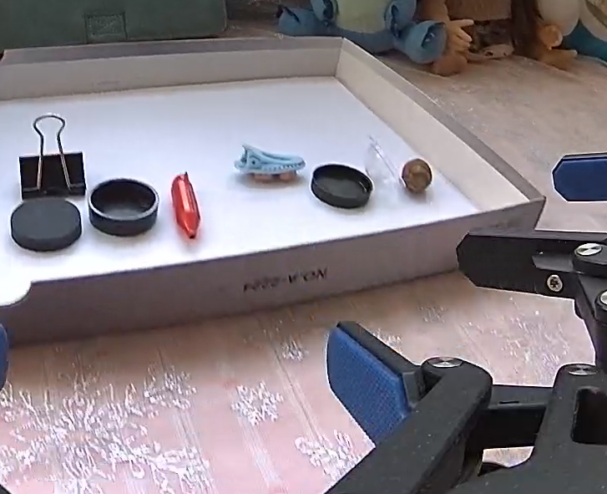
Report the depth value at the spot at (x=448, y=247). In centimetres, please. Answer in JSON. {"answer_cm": 28.9}
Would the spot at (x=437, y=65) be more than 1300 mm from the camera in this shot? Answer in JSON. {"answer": false}
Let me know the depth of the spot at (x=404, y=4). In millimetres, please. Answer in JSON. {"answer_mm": 509}
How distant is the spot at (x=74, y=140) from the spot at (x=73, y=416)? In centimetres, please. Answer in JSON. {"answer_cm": 19.0}
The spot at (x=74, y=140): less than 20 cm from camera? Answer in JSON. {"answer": false}
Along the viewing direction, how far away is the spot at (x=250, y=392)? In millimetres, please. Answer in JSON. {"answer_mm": 226}
